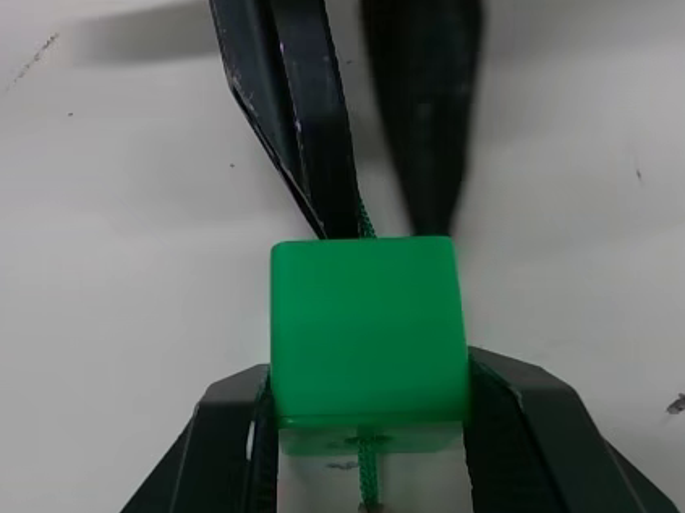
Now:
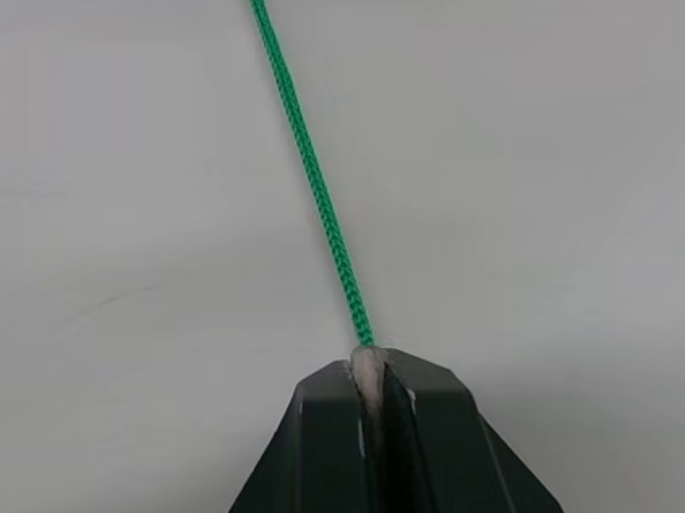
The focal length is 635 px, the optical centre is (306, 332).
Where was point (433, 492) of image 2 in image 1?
on the gripper
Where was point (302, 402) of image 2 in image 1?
on the gripper
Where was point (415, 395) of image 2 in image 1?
on the gripper
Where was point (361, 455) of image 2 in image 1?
on the gripper
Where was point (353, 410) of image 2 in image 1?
on the gripper
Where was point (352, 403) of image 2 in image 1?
on the gripper
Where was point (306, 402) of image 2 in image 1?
on the gripper
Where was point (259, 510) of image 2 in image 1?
on the gripper
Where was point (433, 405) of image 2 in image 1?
on the gripper
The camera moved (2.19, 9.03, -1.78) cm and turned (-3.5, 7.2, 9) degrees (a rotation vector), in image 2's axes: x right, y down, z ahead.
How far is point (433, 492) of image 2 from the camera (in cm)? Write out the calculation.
Same point in image 1: it moves with the camera, so can't triangulate
Depth by eye ≈ 6.4 cm
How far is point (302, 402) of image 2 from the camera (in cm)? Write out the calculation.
Same point in image 1: it moves with the camera, so can't triangulate
Depth by eye ≈ 7.4 cm
